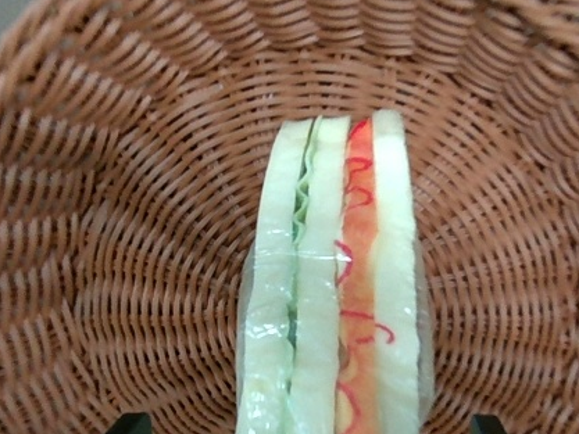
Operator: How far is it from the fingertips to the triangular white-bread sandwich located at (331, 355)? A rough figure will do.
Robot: 4 centimetres
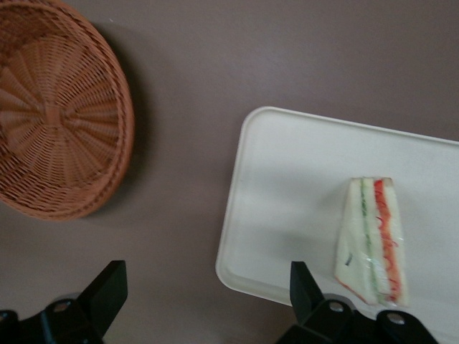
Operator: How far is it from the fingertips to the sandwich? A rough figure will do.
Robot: 22 centimetres
